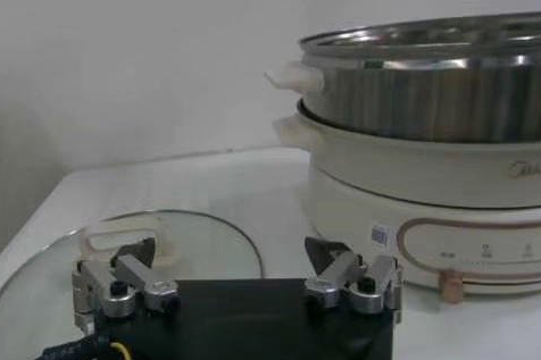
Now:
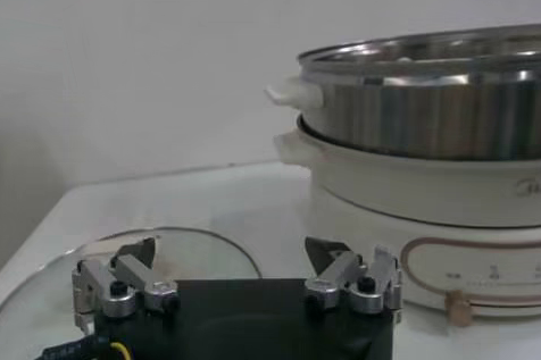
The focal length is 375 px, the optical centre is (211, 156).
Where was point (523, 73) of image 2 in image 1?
[520, 57]
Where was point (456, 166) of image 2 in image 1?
[453, 148]
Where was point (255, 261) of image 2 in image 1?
[255, 244]
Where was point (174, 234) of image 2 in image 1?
[175, 217]
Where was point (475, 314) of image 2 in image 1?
[467, 291]
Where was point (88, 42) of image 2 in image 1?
[87, 25]
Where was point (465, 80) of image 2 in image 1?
[463, 64]
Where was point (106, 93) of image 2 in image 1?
[106, 77]
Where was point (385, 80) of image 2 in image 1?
[385, 63]
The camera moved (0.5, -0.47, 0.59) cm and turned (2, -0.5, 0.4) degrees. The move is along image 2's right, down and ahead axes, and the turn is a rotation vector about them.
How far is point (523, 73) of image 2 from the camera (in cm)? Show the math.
Same point in image 1: (520, 57)
Lens distortion: small
With the camera's turn undone = (520, 57) rotated by (-2, 0.5, -0.4) degrees = (522, 68)
Disparity in y = 68 − 73 = -5 px, too small to triangulate
Estimated depth ≈ 23.9 cm
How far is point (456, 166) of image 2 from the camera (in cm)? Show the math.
Same point in image 1: (453, 148)
Lens distortion: small
With the camera's turn undone = (453, 148) rotated by (-2, 0.5, -0.4) degrees = (458, 159)
Disparity in y = 159 − 166 = -7 px, too small to triangulate
Estimated depth ≈ 26.9 cm
